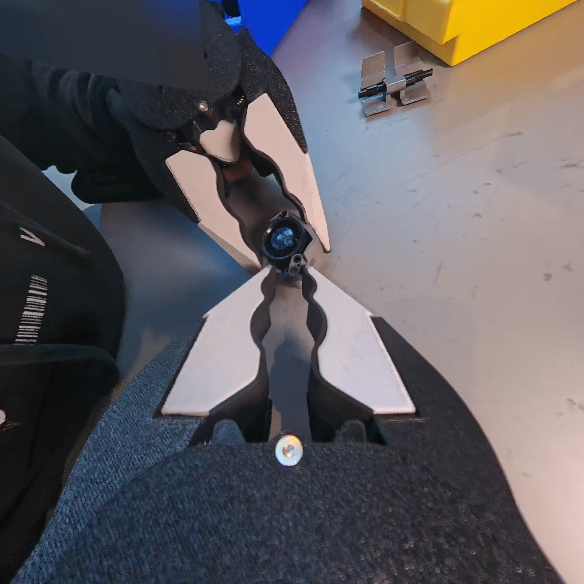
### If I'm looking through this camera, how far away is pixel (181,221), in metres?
0.254 m.

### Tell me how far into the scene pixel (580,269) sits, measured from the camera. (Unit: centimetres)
13.8 cm.

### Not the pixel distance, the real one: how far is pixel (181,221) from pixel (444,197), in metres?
0.238 m.

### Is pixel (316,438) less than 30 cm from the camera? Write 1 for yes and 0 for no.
1

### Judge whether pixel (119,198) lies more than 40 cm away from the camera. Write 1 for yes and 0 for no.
0

